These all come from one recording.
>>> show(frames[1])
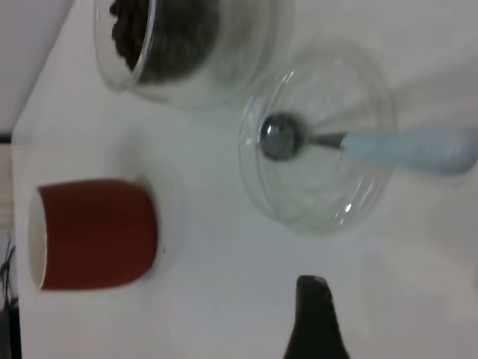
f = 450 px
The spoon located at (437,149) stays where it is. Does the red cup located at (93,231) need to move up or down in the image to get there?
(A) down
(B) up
B
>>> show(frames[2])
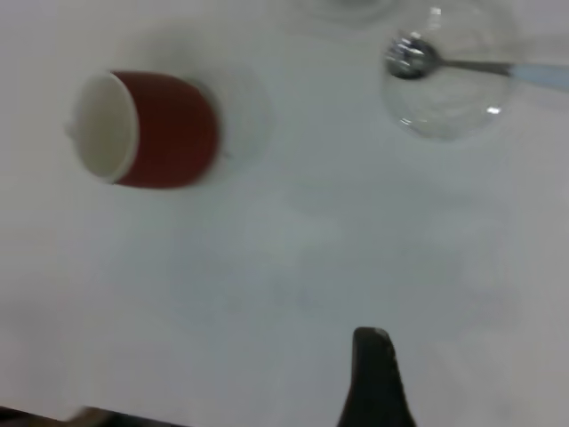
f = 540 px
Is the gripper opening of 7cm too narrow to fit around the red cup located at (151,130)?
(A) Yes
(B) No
A
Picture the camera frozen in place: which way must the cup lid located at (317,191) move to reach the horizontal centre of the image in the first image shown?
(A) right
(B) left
B
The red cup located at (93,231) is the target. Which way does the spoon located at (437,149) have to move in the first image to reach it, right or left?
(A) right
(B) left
B
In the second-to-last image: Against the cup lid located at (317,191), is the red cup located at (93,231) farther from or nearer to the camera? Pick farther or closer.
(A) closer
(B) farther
B
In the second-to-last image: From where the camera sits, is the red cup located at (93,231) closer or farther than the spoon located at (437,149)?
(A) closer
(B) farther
B
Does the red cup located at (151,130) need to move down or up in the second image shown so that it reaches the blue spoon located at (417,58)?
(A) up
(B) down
A
